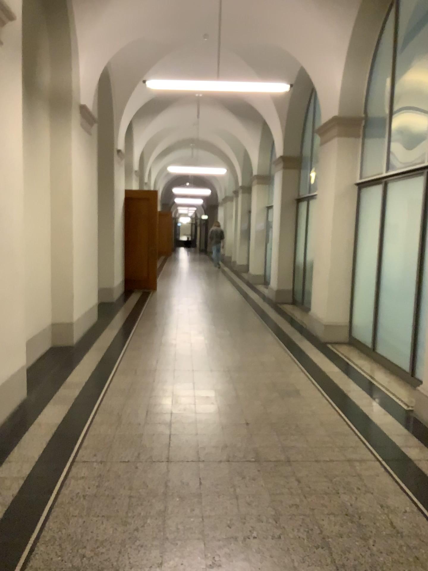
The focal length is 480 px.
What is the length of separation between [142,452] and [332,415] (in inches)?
64.3

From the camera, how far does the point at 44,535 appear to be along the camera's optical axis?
234cm

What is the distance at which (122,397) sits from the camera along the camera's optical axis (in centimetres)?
422

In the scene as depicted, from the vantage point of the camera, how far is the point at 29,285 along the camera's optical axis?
4.46m

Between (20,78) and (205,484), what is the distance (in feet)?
10.7

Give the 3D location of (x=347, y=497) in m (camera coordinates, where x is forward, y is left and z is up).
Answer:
(2.76, -0.76, -1.23)

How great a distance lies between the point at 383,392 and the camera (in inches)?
179

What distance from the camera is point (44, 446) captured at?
3271 millimetres

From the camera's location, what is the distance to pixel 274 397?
435cm

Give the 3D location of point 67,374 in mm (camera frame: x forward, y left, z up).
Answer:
(4723, 1457, -894)

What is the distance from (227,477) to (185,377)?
1.94m

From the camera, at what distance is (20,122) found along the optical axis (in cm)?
373

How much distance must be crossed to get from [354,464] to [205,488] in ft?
3.39

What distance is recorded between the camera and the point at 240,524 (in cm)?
249

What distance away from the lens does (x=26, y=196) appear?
4.89 meters

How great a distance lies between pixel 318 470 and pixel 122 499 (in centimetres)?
124

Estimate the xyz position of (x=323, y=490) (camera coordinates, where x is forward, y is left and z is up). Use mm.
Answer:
(2822, -637, -1216)
